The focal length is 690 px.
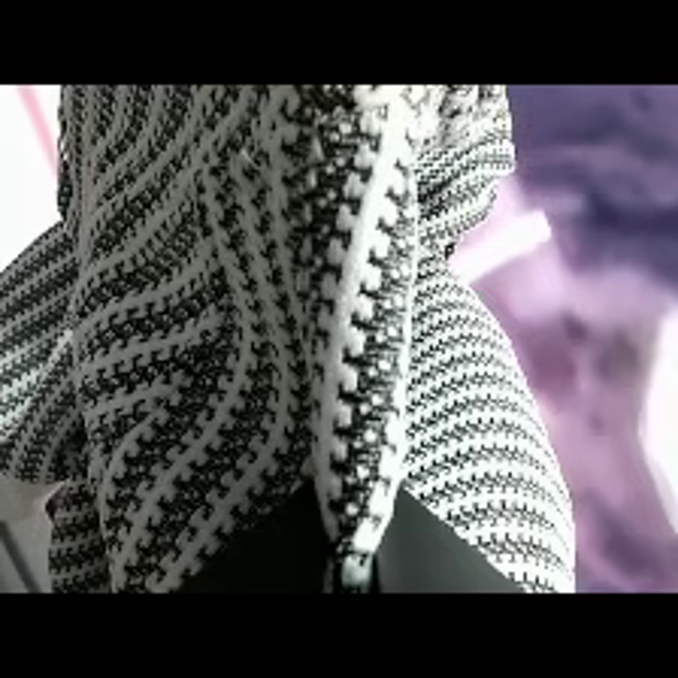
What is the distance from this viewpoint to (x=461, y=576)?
0.353 feet

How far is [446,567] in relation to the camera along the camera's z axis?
0.363 ft
